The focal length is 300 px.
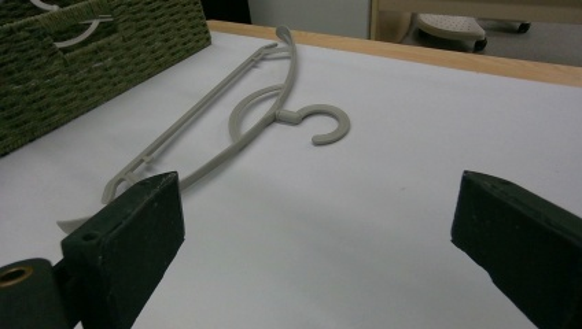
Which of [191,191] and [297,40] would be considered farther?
[297,40]

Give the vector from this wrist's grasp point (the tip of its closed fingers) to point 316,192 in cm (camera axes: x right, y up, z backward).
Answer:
(1.3, -1.8, -14.3)

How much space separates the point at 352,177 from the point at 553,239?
0.199m

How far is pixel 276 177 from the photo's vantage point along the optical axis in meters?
0.275

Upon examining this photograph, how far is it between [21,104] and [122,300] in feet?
1.357

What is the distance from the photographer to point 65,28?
14.61 inches

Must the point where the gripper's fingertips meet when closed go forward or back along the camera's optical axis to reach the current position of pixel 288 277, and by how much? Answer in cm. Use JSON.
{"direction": "forward", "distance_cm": 9.2}

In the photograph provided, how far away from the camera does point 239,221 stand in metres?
0.244

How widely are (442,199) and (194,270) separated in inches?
7.75

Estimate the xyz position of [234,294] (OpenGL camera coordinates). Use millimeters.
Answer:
(-38, -88, -201)

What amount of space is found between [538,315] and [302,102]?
0.314 metres

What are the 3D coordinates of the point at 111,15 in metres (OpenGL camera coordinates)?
(-0.239, 0.199, -0.397)

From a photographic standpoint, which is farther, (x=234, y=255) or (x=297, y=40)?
(x=297, y=40)

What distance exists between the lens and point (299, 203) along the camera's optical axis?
249 millimetres

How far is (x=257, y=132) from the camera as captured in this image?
322mm

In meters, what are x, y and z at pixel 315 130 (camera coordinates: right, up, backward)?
(0.026, 0.035, -0.316)

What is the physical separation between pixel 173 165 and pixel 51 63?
218 mm

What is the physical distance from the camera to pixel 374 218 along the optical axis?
22.9 centimetres

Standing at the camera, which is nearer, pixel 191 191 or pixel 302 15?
pixel 191 191

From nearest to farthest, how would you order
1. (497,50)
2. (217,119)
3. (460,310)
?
1. (460,310)
2. (217,119)
3. (497,50)

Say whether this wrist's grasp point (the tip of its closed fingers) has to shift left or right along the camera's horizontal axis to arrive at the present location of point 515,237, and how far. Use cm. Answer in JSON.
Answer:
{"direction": "right", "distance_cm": 4.6}

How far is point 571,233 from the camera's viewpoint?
0.062 meters

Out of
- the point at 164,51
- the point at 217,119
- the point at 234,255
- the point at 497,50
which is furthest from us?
the point at 497,50

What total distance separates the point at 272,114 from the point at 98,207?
0.637 feet

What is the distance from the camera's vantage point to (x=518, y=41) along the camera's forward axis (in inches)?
63.11

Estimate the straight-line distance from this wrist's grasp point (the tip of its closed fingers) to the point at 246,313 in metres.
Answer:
0.124

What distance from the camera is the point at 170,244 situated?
0.274 ft
